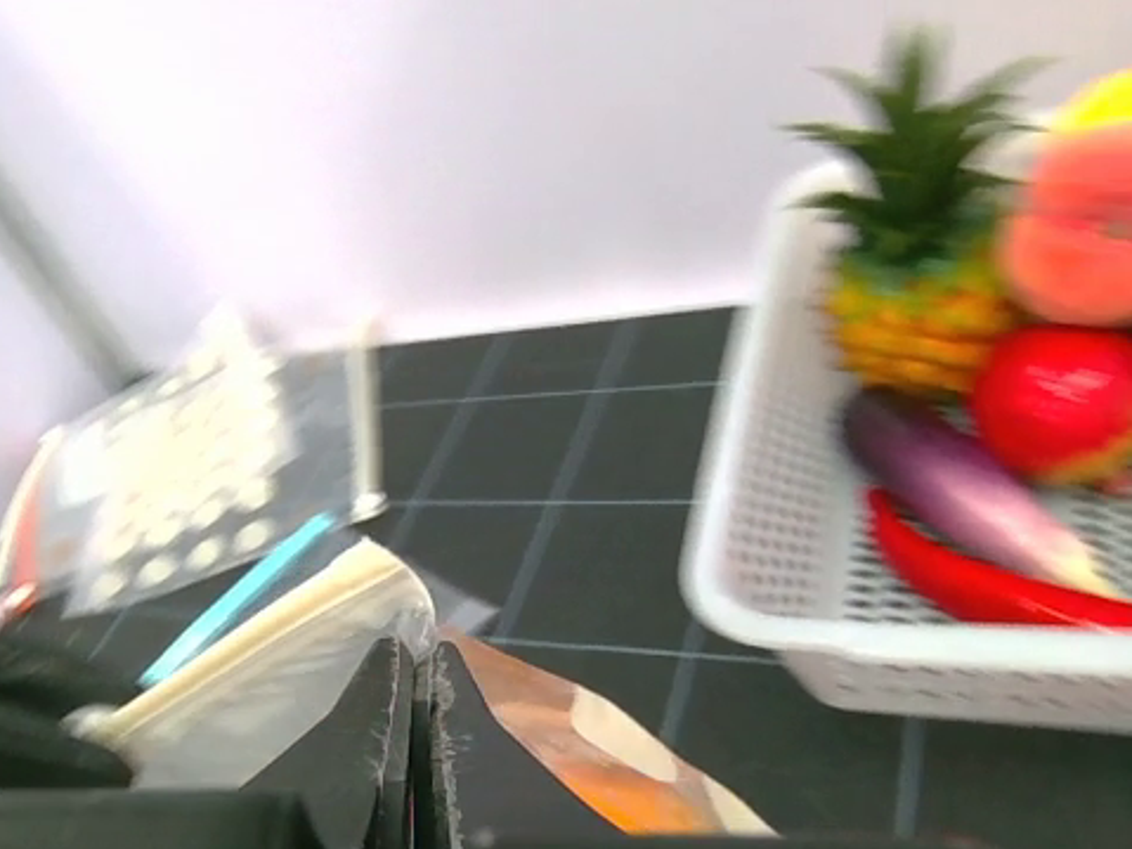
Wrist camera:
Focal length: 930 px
The depth of the red round fruit near 1071,405 is 39.4 cm.
Comparing the blue strip and the red chili near 972,590, the more distant object is the blue strip.
From the image, the width of the purple aubergine is estimated at 3.8 cm.
